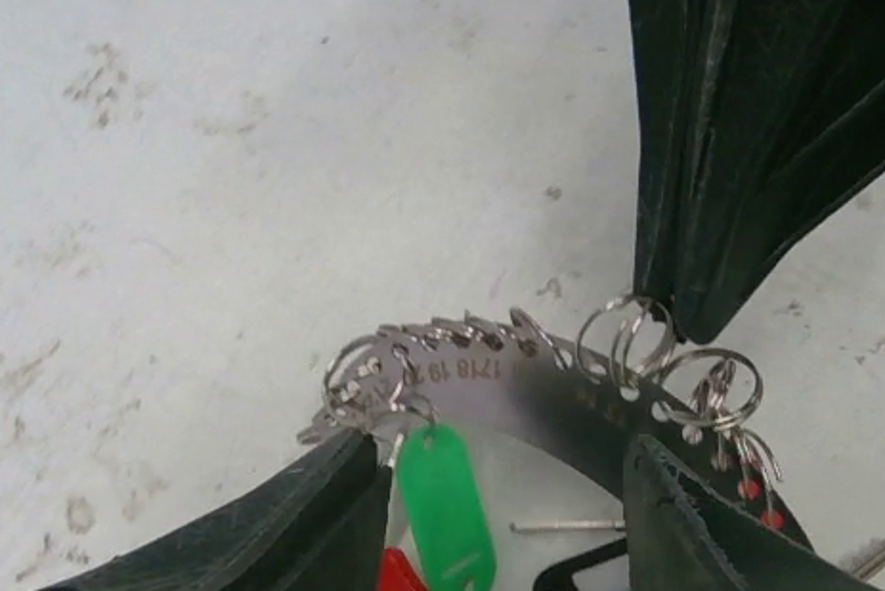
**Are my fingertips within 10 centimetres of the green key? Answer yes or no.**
Yes

